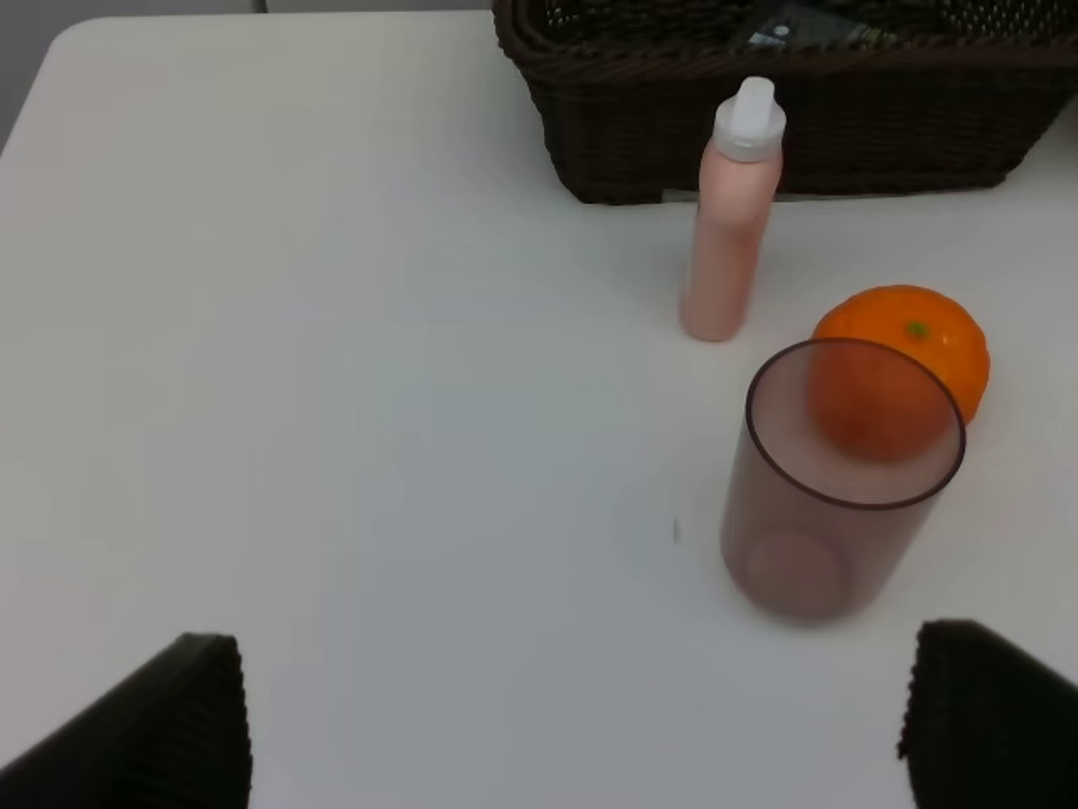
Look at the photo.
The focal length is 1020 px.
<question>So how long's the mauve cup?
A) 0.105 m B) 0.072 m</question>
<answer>A</answer>
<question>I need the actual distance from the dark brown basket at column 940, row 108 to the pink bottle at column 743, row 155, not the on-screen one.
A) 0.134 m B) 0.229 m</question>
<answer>A</answer>
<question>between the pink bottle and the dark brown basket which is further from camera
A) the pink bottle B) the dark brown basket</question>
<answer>B</answer>
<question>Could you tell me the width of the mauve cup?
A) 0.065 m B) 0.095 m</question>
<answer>A</answer>
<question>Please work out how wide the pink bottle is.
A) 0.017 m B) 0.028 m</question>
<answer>B</answer>
